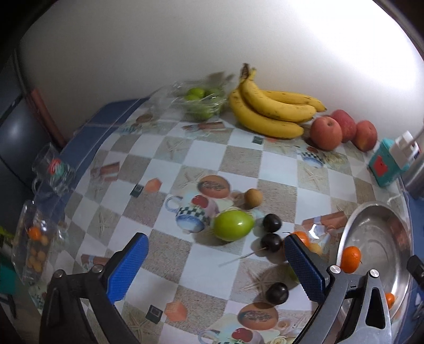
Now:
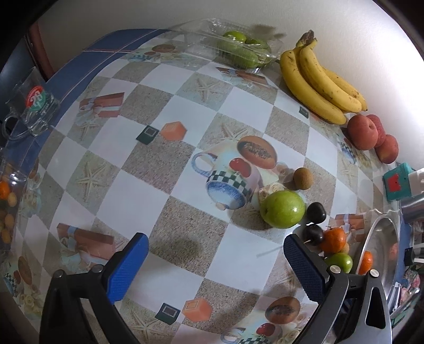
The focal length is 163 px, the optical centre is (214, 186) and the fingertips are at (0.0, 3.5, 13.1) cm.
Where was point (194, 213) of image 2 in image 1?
[168, 239]
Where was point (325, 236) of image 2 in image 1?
[282, 242]
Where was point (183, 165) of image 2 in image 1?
[160, 207]
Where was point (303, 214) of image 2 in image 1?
[251, 226]
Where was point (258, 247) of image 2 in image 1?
[219, 259]
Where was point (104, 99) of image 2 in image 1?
[107, 168]
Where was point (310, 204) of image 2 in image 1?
[264, 217]
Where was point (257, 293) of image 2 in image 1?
[224, 298]
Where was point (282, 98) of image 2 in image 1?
[235, 135]
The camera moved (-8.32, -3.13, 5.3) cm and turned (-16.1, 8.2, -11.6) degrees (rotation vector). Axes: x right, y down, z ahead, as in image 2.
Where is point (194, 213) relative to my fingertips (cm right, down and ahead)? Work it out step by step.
In image 1: (168, 239)
Lens distortion: too large to triangulate
Depth by eye ≈ 16.1 cm
Right of the camera ≈ -2.1 cm
Down from the camera ≈ 2.8 cm
Offset = (right, down, depth) - fingertips = (-2.1, 2.8, 16.1) - (0.0, 3.5, 13.1) = (-2.1, -0.7, 3.0) cm
Between the fingers? no
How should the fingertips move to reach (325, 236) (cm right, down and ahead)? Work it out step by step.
In image 1: (282, 242)
Lens distortion: too large to triangulate
Depth by eye ≈ 15.3 cm
Right of the camera ≈ 13.0 cm
Down from the camera ≈ 5.9 cm
Offset = (right, down, depth) - fingertips = (13.0, 5.9, 15.3) - (0.0, 3.5, 13.1) = (13.0, 2.4, 2.2) cm
Between the fingers? no
